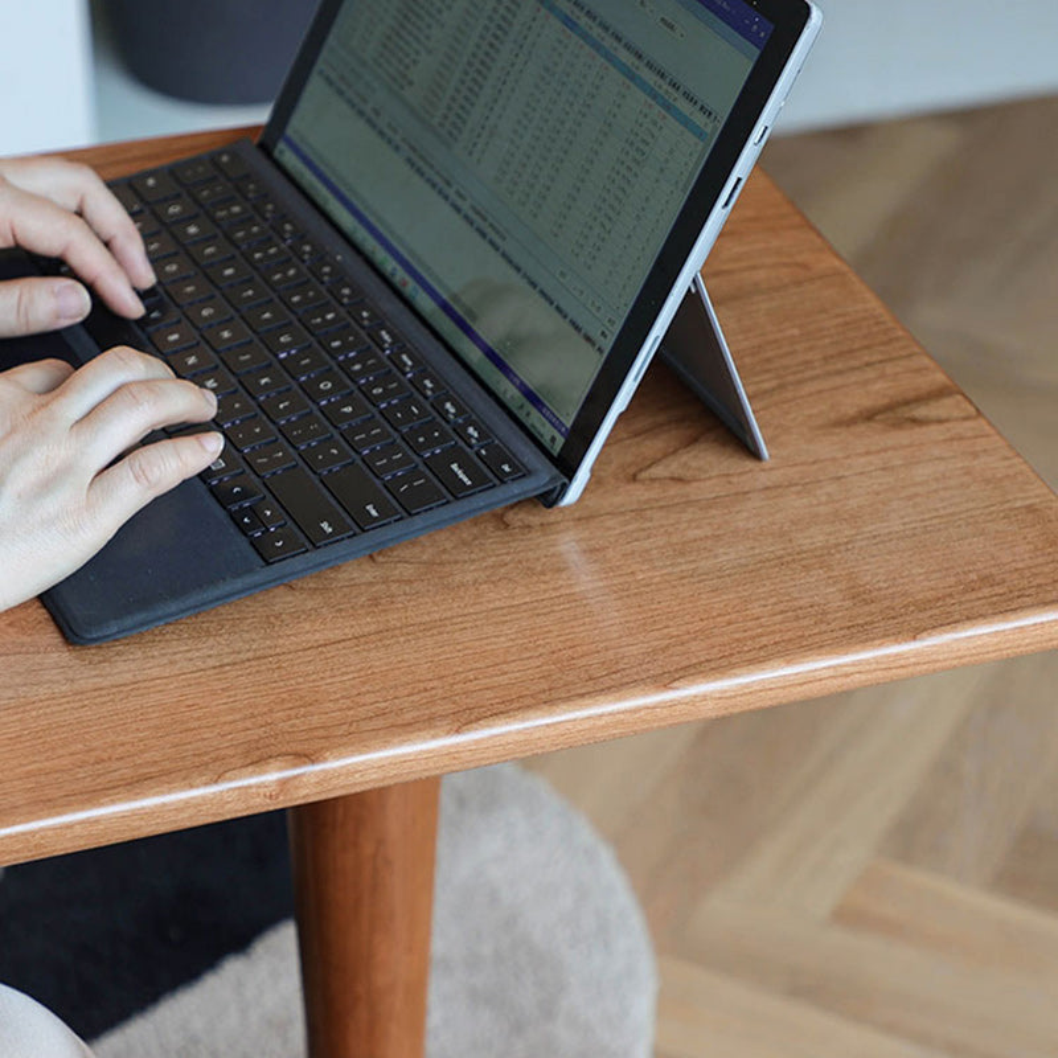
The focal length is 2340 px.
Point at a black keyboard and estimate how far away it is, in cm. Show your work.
Pixel: (298, 369)
Opposite edges: (147, 175), (409, 516)
Span in the image = √((409 − 147)² + (516 − 175)²) = 430 px
Actual span ≈ 24.0 cm
Depth = focal length × actual span ÷ span in the image = 2340 × 24.0 ÷ 430 = 130.6 cm
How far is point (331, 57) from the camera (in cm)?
146.4
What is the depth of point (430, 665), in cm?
115.6
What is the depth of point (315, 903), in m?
1.474
